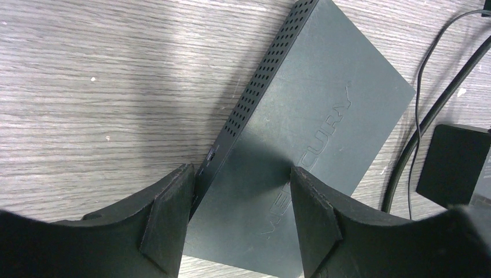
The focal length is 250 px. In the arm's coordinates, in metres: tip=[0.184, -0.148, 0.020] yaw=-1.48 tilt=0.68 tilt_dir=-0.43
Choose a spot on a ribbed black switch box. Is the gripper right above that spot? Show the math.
Ribbed black switch box: pixel (454, 183)
Going straight down, the gripper lands at: (241, 170)
Gap right in the image ~ 0.189 m
Gap up in the image ~ -0.035 m
Image right, in the arm's axes = (cos(yaw), sin(yaw)) = (cos(-1.48), sin(-1.48)) = (0.091, -0.996)
Image up, in the arm's axes = (-sin(yaw), cos(yaw)) = (0.996, 0.091)
Move = gap right * image right + gap up * image up = 0.189 * (0.091, -0.996) + (-0.035) * (0.996, 0.091) = (-0.018, -0.191) m
New position = tip + move = (0.184, -0.148) + (-0.018, -0.191) = (0.166, -0.339) m
Length of the move = sqrt((-0.018)**2 + (-0.191)**2) = 0.192 m
Lined up (within 0.02 m)? 0.192 >= 0.02, so no
